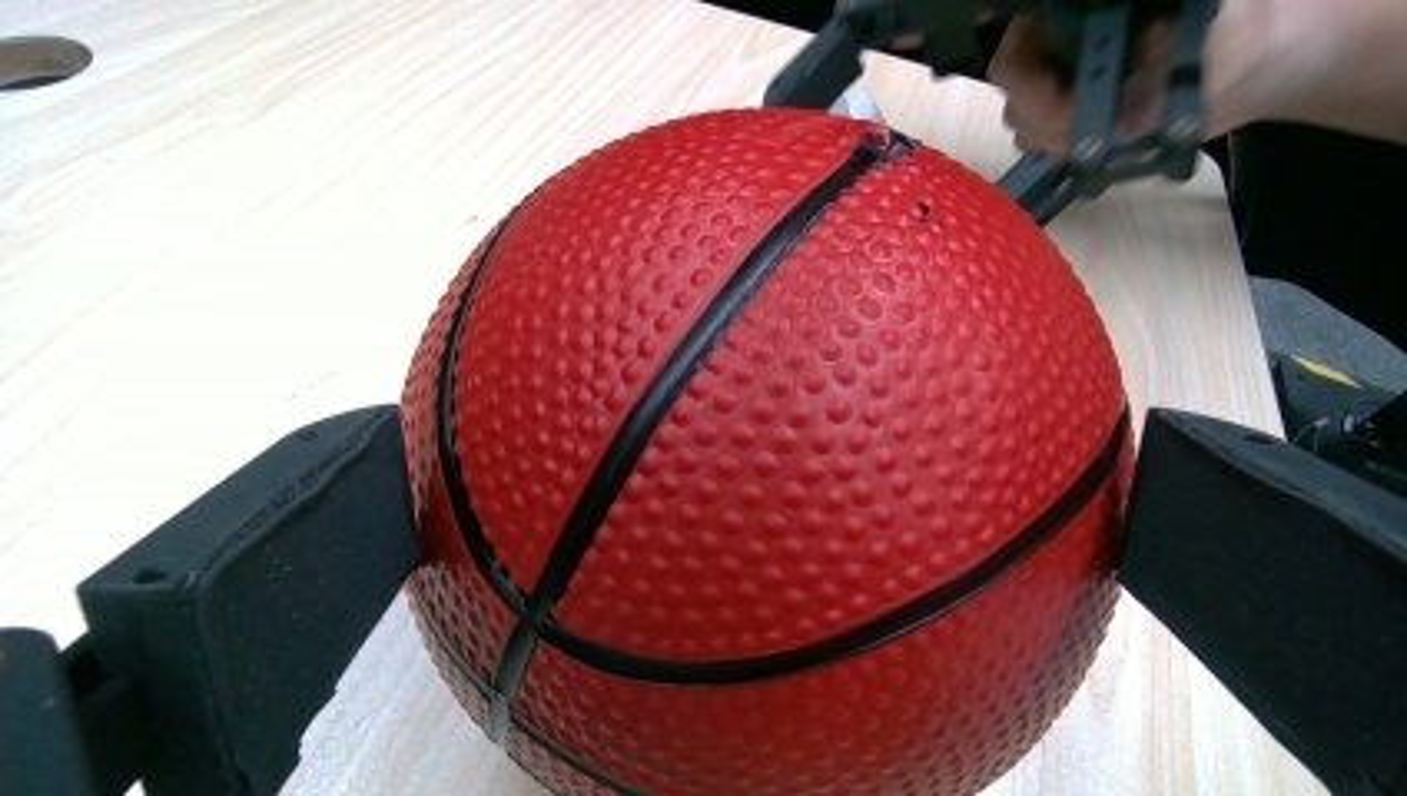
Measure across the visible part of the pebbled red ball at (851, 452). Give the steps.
True size ≈ 8.8 cm
Opposite edges: (406, 452), (1129, 452)
Size in pixels = 1129 - 406 = 723 px
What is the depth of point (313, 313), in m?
0.23
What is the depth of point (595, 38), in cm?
38.3
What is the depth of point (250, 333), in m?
0.22
